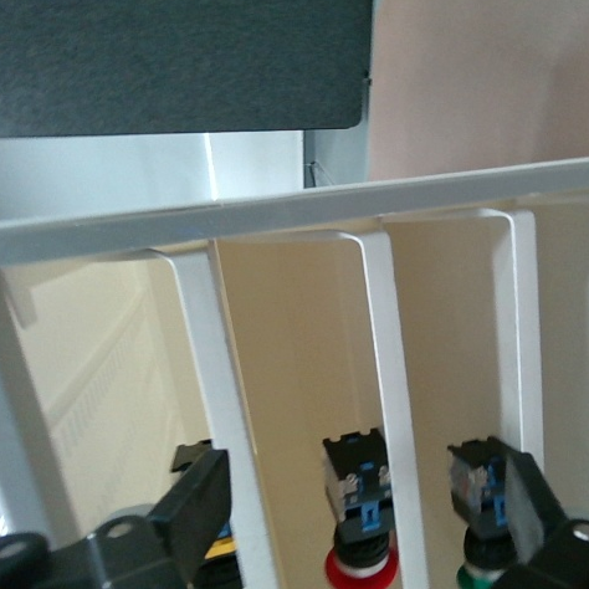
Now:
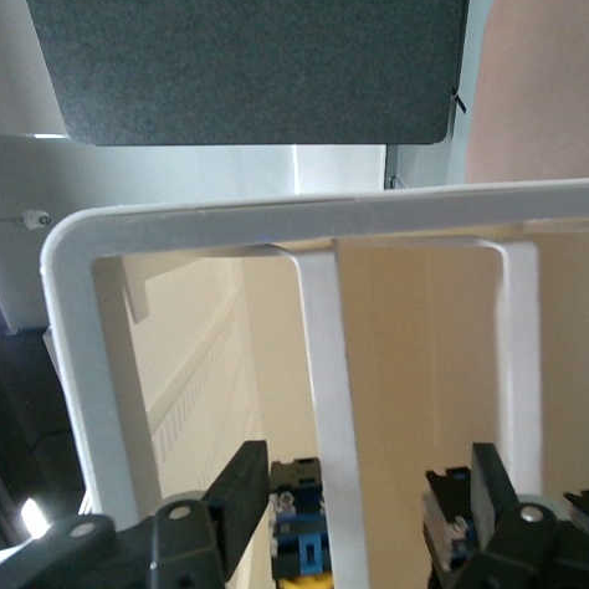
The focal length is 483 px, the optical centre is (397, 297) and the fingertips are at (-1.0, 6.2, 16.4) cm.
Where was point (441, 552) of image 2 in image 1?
[338, 507]
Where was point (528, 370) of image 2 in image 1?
[391, 343]
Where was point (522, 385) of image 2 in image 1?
[388, 356]
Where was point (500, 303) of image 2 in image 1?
[365, 287]
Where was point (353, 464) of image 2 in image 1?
[244, 437]
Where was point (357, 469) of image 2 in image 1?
[248, 441]
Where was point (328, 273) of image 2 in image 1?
[203, 272]
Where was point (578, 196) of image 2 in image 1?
[417, 192]
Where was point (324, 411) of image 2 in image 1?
[213, 394]
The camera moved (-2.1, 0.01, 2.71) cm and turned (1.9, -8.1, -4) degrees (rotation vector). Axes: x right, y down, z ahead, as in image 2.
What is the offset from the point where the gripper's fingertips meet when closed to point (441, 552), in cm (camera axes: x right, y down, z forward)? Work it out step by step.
Same point in image 1: (338, 507)
Lens distortion: small
Corrected for the turn = (338, 507) rotated by (-1.9, 8.1, 4) degrees = (391, 522)
Parallax in x = 391 − 441 = -50 px
Pixels from centre = 391 − 397 = -6 px
Depth = (focal length × move right − pixels from centre × move ahead) ÷ parallax = (483 × (-2.1) − (-6) × 2.71) ÷ (-50) = (-1014.3 − (-16.26)) ÷ (-50) = -998.04 ÷ (-50) = 20.0 cm
Right of the camera = (x − centre x) × depth ÷ focal length = (441 − 397) × 20.0 ÷ 483 = 1.8 cm
Down from the camera = (y − centre y) × depth ÷ focal length = (552 − 297) × 20.0 ÷ 483 = 10.6 cm
Offset = (right, down, depth) − fingertips = (1.8, 10.6, 20.0) − (-1.0, 6.2, 16.4) = (2.8, 4.4, 3.6) cm
Between the fingers? no
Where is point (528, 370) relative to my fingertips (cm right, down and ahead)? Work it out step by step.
Same point in image 1: (391, 343)
Lens distortion: small
Corrected for the turn = (391, 343) rotated by (-1.9, 8.1, 4) degrees = (456, 362)
Parallax in x = 456 − 528 = -72 px
Pixels from centre = 456 − 397 = 59 px
Depth = (focal length × move right − pixels from centre × move ahead) ÷ parallax = (483 × (-2.1) − 59 × 2.71) ÷ (-72) = (-1014.3 − 159.89) ÷ (-72) = -1174.19 ÷ (-72) = 16.3 cm
Right of the camera = (x − centre x) × depth ÷ focal length = (528 − 397) × 16.3 ÷ 483 = 4.4 cm
Down from the camera = (y − centre y) × depth ÷ focal length = (370 − 297) × 16.3 ÷ 483 = 2.5 cm
Offset = (right, down, depth) − fingertips = (4.4, 2.5, 16.3) − (-1.0, 6.2, 16.4) = (5.4, -3.7, -0.1) cm
Between the fingers? no
